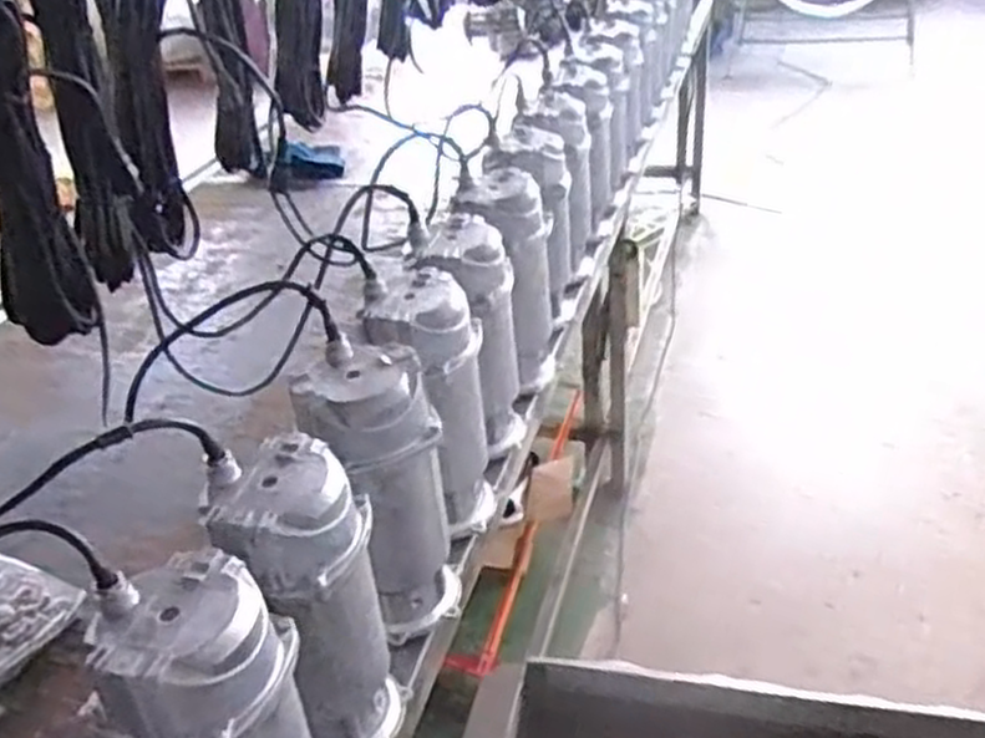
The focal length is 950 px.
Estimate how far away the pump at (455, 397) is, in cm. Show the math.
Opposite edges: (371, 281), (483, 530)
True span ≈ 31.5 cm
Span in the image = √((483 − 371)² + (530 − 281)²) = 273 px
Depth = focal length × true span ÷ span in the image = 950 × 31.5 ÷ 273 = 109.6 cm
